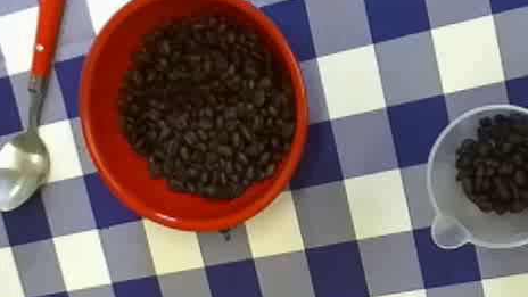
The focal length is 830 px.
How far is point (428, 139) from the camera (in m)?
0.57
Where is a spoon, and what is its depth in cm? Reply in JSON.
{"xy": [19, 171], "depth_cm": 65.0}
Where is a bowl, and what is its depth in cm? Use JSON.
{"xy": [181, 211], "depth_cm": 57.9}
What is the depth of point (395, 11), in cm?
55.5
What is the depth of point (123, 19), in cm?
55.2
